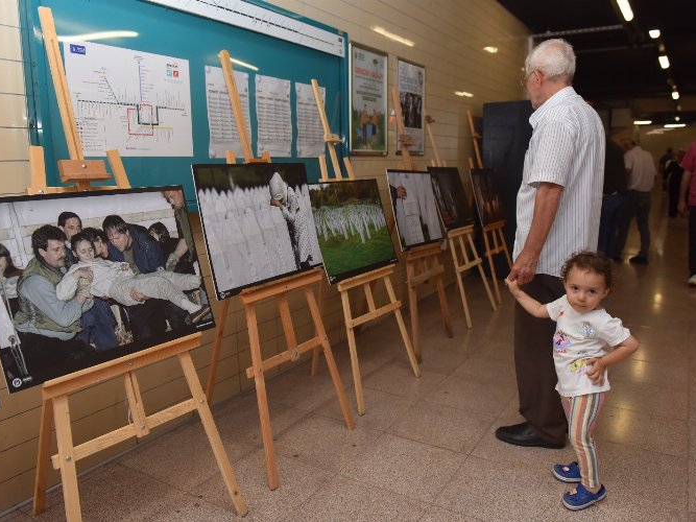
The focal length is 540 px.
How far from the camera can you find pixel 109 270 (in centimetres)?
171

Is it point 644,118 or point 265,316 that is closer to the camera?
point 265,316

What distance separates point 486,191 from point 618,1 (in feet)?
9.34

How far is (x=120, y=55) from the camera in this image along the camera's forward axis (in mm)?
2241

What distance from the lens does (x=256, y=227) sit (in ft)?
7.39

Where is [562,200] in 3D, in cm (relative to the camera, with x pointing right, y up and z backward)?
(88, 24, -222)

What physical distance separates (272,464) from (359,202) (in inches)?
59.1

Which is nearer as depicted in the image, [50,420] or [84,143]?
[50,420]

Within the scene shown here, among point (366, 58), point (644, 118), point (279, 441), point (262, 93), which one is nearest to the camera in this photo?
point (279, 441)

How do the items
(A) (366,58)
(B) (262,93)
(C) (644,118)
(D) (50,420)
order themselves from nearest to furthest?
1. (D) (50,420)
2. (B) (262,93)
3. (A) (366,58)
4. (C) (644,118)

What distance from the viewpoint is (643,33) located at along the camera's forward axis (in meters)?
7.72

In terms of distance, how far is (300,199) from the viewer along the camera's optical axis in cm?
251

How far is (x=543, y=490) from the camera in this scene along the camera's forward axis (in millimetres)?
2110

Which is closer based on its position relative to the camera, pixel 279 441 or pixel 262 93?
pixel 279 441

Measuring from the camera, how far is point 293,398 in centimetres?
295

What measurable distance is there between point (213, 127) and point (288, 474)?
1.65 m

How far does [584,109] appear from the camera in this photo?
7.25ft

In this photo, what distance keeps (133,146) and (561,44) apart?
1.84m

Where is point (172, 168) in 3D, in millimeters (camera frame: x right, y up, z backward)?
(-810, 426, -2511)

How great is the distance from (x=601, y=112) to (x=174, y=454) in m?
15.0

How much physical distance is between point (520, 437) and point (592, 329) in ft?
2.59

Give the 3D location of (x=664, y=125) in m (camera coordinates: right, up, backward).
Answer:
(9.27, 3.96, -15.96)

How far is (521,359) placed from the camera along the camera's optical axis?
243 cm
